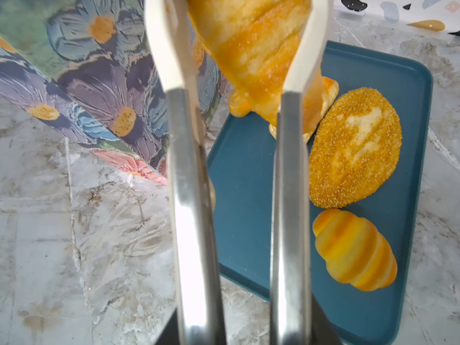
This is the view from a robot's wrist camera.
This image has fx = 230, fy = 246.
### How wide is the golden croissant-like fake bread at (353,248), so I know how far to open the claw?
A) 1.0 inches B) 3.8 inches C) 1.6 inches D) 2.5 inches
D)

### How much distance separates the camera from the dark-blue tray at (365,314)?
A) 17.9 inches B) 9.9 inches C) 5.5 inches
B)

